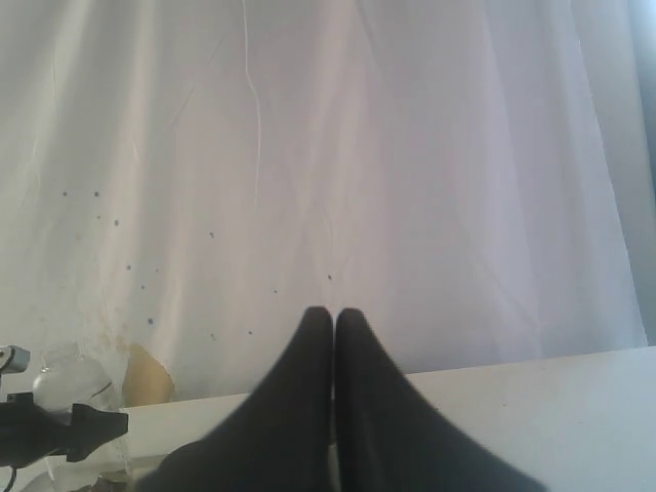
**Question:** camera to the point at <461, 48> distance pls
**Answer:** 73.1 centimeters

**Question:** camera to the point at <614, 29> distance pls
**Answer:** 71.2 centimeters

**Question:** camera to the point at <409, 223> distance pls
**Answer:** 78.0 centimeters

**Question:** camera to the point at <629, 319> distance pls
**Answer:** 74.8 centimeters

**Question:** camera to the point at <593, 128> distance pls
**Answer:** 71.7 centimeters

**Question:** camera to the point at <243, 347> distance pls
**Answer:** 88.4 centimeters

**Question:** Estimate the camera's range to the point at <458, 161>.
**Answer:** 75.3 centimeters

